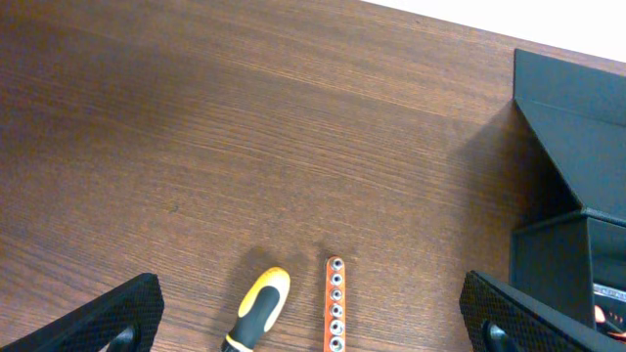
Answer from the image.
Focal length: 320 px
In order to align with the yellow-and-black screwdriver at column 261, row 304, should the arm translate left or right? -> Pretty sure it's left.
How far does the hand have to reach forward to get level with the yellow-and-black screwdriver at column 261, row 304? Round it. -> 11 cm from the fingertips.
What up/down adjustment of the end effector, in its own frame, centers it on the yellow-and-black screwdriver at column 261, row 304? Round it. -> Move 13 cm down.
